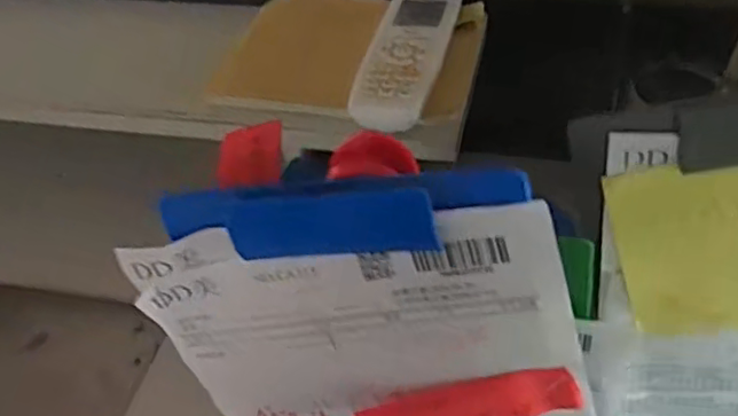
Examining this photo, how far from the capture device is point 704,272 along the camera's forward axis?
255 mm

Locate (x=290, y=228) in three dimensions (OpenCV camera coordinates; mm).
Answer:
(-25, 7, 232)

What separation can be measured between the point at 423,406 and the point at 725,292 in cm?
12.0

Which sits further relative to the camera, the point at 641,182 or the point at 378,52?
the point at 378,52

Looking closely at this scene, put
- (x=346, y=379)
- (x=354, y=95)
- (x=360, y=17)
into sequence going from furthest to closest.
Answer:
1. (x=360, y=17)
2. (x=354, y=95)
3. (x=346, y=379)

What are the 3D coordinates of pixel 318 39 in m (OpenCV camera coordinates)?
(-0.036, -0.120, 0.510)

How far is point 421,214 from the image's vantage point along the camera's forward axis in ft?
0.70

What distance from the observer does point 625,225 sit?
25.0 cm

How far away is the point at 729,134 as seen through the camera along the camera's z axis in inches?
8.70

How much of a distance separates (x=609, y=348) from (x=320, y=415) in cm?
11.5

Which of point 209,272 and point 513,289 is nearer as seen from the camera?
point 513,289

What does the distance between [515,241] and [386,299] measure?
5.0cm

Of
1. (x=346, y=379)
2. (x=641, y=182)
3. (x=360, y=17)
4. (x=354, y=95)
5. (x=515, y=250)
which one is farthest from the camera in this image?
(x=360, y=17)

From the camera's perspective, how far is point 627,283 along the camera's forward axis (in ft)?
0.86

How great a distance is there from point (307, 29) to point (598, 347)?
0.34 metres

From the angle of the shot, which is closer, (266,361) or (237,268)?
(237,268)

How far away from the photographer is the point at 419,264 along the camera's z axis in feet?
0.75

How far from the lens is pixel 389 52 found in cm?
47.8

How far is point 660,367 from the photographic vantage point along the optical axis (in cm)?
28.0

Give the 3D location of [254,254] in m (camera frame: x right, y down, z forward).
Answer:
(-0.038, 0.016, 0.237)

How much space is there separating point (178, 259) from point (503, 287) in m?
0.11

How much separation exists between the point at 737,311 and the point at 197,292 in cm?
20.1

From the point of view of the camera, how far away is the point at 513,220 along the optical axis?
8.39 inches
